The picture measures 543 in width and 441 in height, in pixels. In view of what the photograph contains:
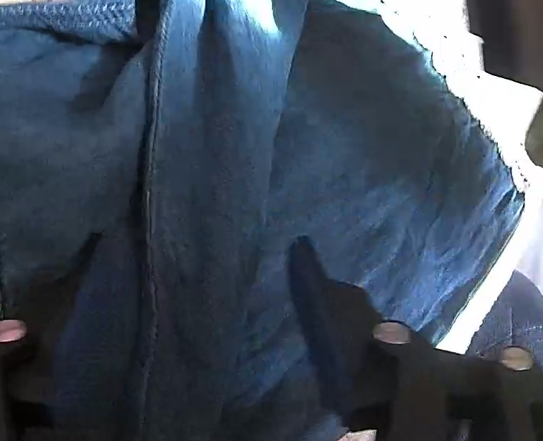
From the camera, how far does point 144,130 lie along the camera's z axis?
0.133 meters

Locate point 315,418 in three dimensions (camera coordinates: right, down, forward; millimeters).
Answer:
(16, 65, 134)

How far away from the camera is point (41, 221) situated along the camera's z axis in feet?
0.359

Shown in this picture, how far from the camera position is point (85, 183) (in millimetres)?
119

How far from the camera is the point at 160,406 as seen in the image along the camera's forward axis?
111 mm

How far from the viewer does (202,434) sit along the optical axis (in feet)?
0.377

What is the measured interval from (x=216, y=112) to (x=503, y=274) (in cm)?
18.7

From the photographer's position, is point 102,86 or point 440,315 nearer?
point 102,86

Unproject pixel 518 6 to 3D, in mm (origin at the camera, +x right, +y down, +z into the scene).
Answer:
(99, -75, 137)

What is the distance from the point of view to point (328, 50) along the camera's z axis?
21.3 cm

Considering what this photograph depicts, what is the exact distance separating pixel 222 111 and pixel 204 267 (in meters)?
0.054

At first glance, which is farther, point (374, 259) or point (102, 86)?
point (374, 259)

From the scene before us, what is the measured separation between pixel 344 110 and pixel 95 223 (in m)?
0.127

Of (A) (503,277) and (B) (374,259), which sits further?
(A) (503,277)

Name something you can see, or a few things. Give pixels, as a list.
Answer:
- white lace hem (440,24)

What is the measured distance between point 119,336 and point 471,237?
17.7cm

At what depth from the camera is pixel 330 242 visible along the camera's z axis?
0.164m

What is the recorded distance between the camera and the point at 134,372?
11.3 cm
